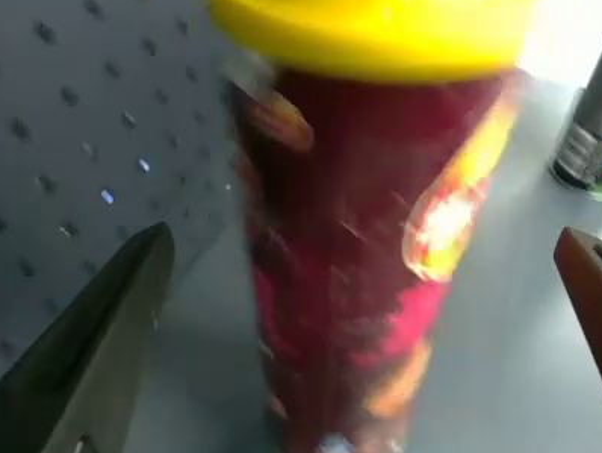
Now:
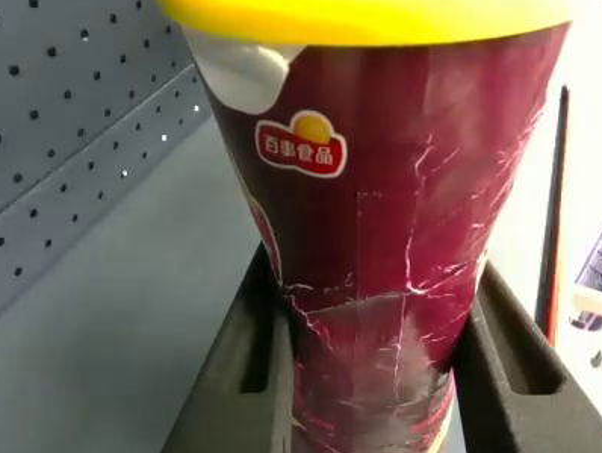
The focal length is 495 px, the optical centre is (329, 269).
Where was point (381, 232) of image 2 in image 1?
on the gripper
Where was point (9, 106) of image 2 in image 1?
[117, 157]
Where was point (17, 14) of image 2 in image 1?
[129, 59]
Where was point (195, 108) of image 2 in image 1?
hidden
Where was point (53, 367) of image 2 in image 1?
[165, 440]
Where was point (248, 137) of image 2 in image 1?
on the gripper
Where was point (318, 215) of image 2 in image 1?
on the gripper
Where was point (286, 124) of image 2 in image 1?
on the gripper
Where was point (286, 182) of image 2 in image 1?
on the gripper
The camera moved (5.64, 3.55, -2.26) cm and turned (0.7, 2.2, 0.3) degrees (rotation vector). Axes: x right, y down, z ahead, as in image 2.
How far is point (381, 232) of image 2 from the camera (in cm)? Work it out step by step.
In image 1: it moves with the camera, so can't triangulate
Estimated depth ≈ 6.8 cm
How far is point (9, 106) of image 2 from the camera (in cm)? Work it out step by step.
In image 1: (117, 157)
Lens distortion: small
Without the rotation = (117, 157) rotated by (-0.7, -2.2, -0.3) degrees = (94, 163)
Disparity in x = 94 − 9 = 85 px
Pixels from centre = 94 − 329 = -235 px
Depth = (focal length × move right − pixels from centre × move ahead) ÷ disparity = (495 × 5.64 − (-235) × (-2.26)) ÷ 85 = (2791.8 − 531.1) ÷ 85 = 2260.7 ÷ 85 = 26.6 cm
